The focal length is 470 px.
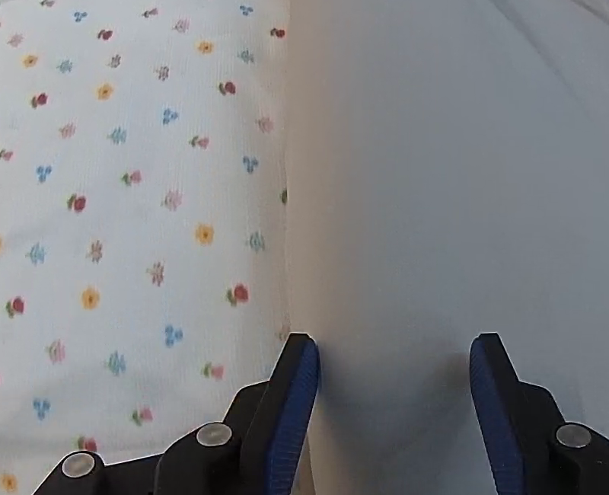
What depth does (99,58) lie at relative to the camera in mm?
181

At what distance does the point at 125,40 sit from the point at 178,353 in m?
0.137

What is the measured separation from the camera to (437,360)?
12.7cm

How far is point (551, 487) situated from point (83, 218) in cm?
16.6

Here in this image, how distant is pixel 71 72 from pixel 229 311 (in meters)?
0.124

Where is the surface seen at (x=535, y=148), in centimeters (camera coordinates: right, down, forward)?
(9.4, -4.1, 17.2)

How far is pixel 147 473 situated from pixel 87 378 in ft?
0.275

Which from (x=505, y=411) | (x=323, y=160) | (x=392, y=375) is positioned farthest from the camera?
(x=323, y=160)

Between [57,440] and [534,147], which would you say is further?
[534,147]

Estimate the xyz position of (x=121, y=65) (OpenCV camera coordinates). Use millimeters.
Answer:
(-83, -77, 183)

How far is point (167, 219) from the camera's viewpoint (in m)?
0.170

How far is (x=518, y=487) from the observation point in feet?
0.216

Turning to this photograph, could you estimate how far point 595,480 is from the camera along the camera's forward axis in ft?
0.191

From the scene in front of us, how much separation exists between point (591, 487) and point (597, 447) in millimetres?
11

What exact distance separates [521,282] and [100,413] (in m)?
0.154

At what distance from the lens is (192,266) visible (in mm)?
167

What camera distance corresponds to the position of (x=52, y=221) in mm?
158

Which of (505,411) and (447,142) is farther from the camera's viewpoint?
(447,142)

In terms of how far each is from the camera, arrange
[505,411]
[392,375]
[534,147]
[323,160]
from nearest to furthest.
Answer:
[505,411] → [392,375] → [323,160] → [534,147]

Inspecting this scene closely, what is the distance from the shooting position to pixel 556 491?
0.202ft

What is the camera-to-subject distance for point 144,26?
19.0cm

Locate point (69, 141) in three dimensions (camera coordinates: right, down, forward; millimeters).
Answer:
(-96, -41, 169)

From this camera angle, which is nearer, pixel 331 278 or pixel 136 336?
pixel 331 278
